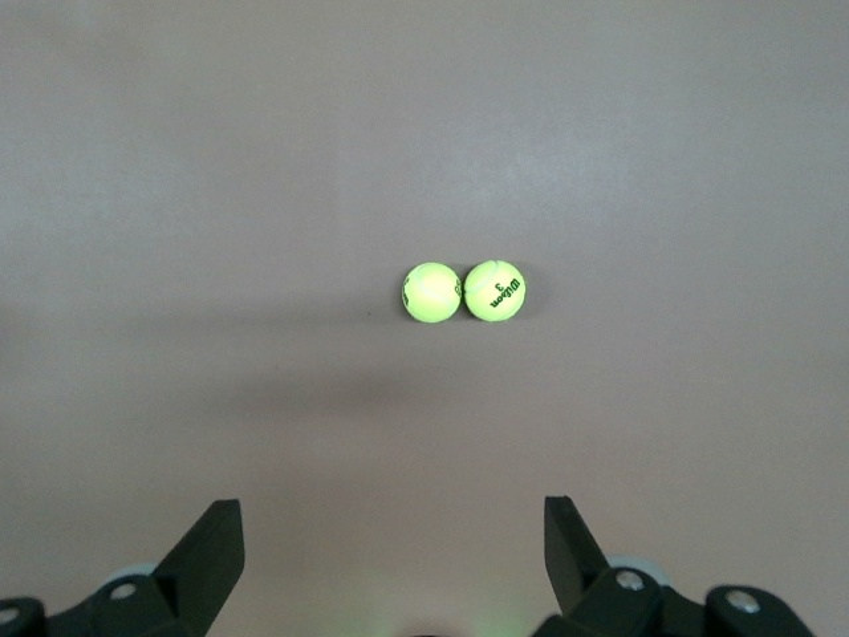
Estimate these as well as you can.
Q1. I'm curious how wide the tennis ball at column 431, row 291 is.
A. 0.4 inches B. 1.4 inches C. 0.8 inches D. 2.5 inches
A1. D

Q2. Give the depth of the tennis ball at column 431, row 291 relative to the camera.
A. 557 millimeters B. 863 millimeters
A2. A

